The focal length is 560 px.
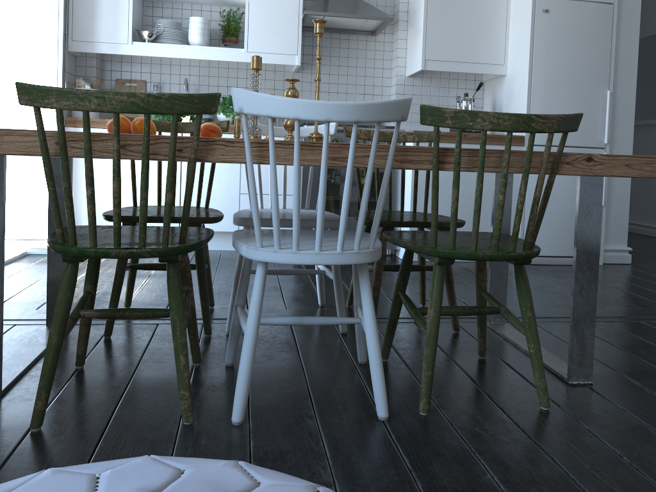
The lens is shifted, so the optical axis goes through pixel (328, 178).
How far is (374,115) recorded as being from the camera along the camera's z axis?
4.50 ft

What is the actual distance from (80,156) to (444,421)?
1.15m

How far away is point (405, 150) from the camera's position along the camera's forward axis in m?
1.50

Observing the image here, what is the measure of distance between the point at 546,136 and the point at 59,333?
10.9 ft

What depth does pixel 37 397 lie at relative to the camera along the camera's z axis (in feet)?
4.44

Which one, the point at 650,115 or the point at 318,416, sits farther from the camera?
the point at 650,115

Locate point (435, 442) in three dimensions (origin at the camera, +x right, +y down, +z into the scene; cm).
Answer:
(26, 64, 136)

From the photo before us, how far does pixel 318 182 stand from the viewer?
3.82 m

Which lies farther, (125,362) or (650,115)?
(650,115)

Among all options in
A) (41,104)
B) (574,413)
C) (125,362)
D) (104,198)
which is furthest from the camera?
(104,198)

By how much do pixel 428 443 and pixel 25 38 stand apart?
1366cm

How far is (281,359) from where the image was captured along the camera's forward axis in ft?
6.17

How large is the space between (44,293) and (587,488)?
234 cm

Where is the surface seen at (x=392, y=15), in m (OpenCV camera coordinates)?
(0.51, -1.30, 4.51)

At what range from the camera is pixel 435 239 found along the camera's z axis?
5.10 feet

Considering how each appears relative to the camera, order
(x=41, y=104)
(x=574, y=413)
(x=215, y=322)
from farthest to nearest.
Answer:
1. (x=215, y=322)
2. (x=574, y=413)
3. (x=41, y=104)

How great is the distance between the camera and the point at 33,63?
40.2 ft

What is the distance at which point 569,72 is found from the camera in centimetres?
382

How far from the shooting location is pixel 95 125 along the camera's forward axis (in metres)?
3.73

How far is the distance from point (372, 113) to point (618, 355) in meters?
1.41

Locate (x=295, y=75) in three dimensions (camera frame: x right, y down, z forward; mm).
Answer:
(-258, -805, 4416)

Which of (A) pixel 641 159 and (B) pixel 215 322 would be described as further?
(B) pixel 215 322

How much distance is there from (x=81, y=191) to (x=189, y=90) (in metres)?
1.11
